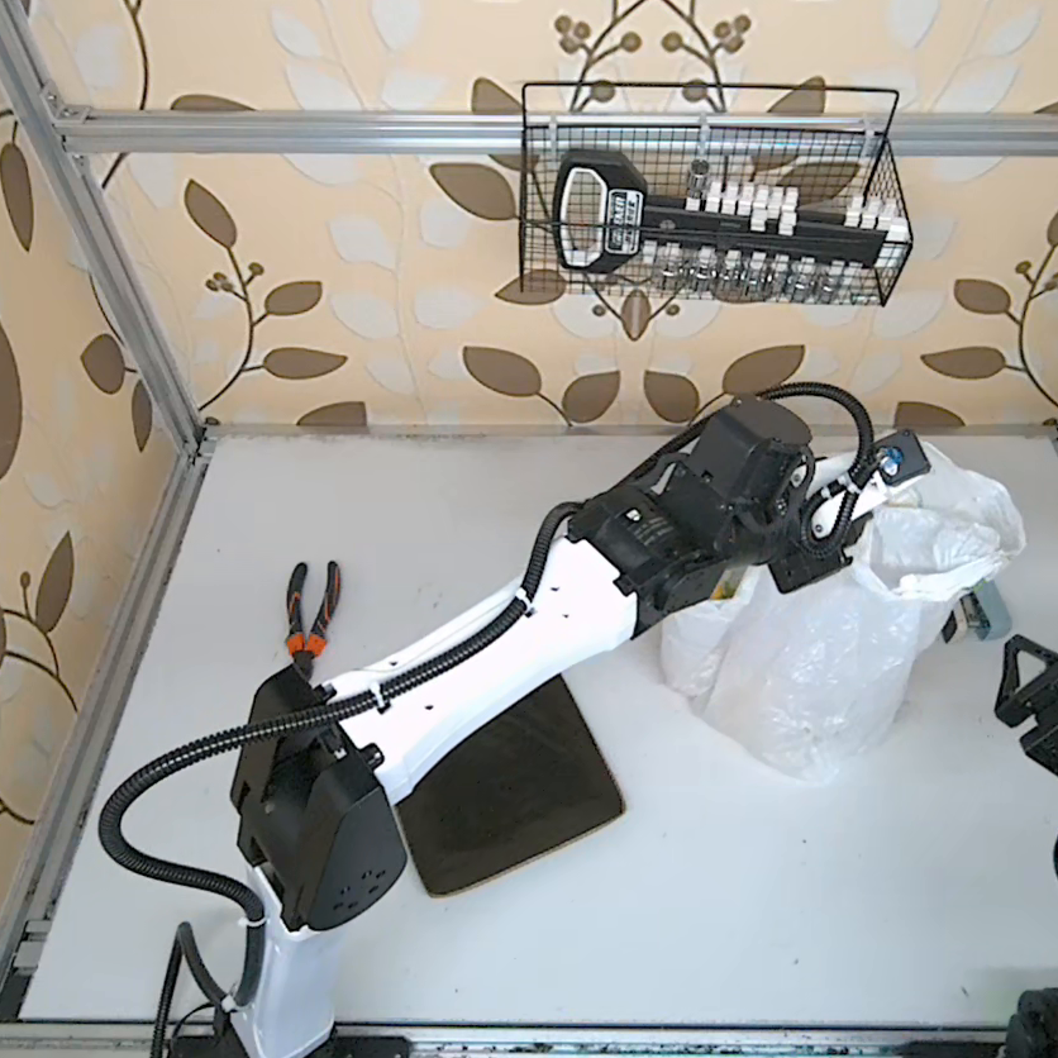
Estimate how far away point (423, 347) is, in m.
1.171
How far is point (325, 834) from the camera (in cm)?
46.3
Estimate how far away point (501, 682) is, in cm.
50.9
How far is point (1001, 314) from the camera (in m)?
1.127
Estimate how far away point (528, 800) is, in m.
0.907
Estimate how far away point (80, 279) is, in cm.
104.1
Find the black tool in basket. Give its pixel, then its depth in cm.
(605, 222), 86.6 cm
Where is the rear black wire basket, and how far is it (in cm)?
(800, 215), 83.1 cm
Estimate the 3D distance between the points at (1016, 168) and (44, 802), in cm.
121.1
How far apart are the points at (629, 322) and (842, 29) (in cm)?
38.9
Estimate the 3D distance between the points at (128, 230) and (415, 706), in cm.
81.8
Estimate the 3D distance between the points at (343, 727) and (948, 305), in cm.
92.7
